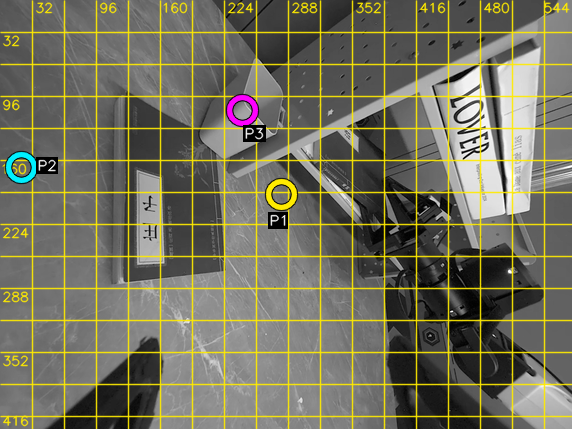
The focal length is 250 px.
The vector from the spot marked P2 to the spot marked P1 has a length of 36 centimeters.
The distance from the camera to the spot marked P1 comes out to 49 centimeters.
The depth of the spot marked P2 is 20 centimeters.
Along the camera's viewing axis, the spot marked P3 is 29 centimeters out.
